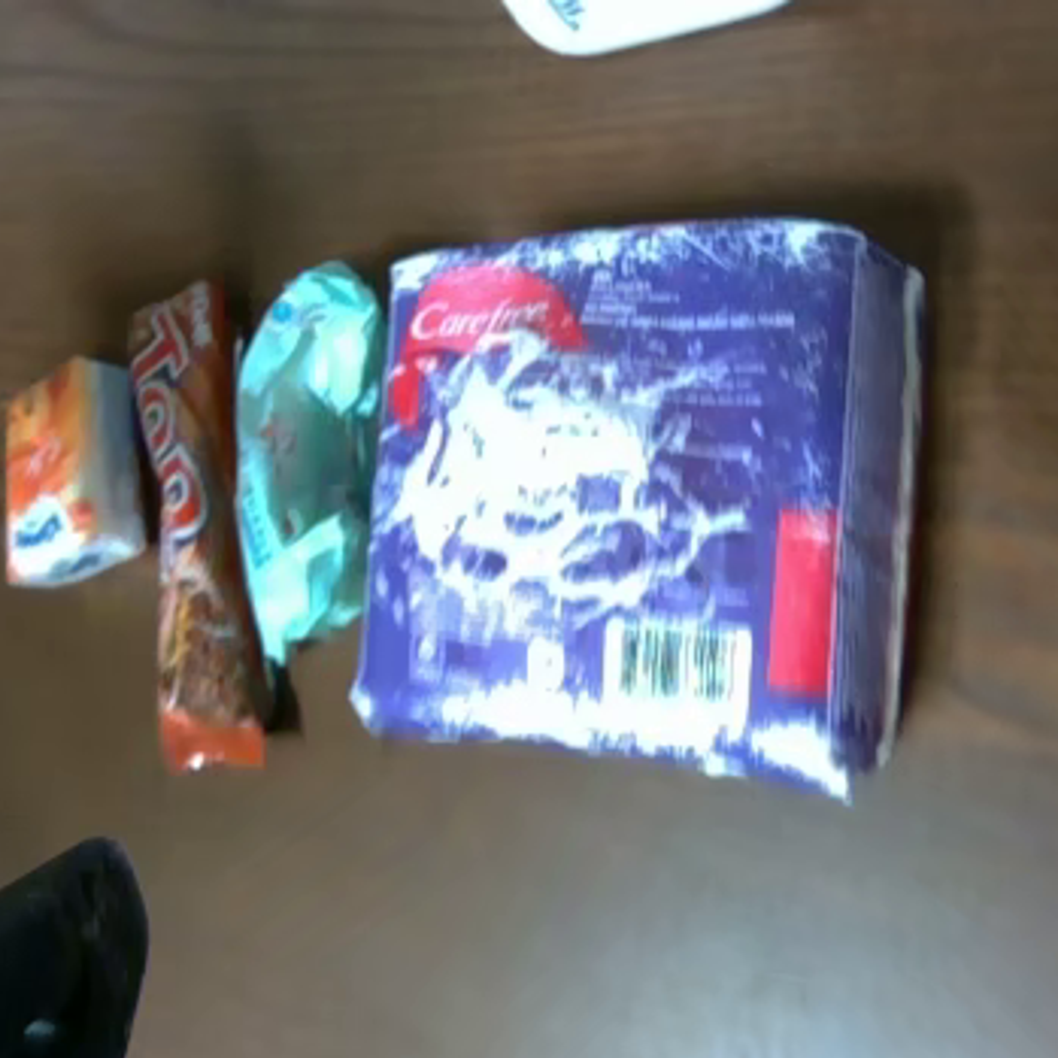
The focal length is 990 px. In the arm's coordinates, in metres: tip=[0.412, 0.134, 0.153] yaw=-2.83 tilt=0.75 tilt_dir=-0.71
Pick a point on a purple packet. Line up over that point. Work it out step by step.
Purple packet: pixel (644, 510)
Where the gripper would land: (894, 802)
Gap right in the picture: about -0.038 m
Gap up in the picture: about 0.063 m
Picture right, in the arm's axes = (cos(yaw), sin(yaw)) = (cos(-2.83), sin(-2.83)) = (-0.952, -0.307)
Picture up, in the arm's axes = (-sin(yaw), cos(yaw)) = (0.307, -0.952)
Move = gap right * picture right + gap up * picture up = -0.038 * (-0.952, -0.307) + 0.063 * (0.307, -0.952) = (0.056, -0.048) m
New position = tip + move = (0.412, 0.134) + (0.056, -0.048) = (0.468, 0.086) m
Distance to move = sqrt(0.056^2 + (-0.048)^2) = 0.074 m
Lined up to begin with (within 0.02 m)? 0.074 >= 0.02, so no
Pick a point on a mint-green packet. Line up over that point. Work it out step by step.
Mint-green packet: pixel (304, 380)
Where the gripper would land: (894, 802)
Gap right in the picture: about -0.157 m
Gap up in the picture: about 0.118 m
Picture right, in the arm's axes = (cos(yaw), sin(yaw)) = (cos(-2.83), sin(-2.83)) = (-0.952, -0.307)
Picture up, in the arm's axes = (-sin(yaw), cos(yaw)) = (0.307, -0.952)
Move = gap right * picture right + gap up * picture up = -0.157 * (-0.952, -0.307) + 0.118 * (0.307, -0.952) = (0.186, -0.064) m
New position = tip + move = (0.412, 0.134) + (0.186, -0.064) = (0.598, 0.070) m
Distance to move = sqrt(0.186^2 + (-0.064)^2) = 0.197 m
Lined up to begin with (within 0.02 m)? 0.197 >= 0.02, so no
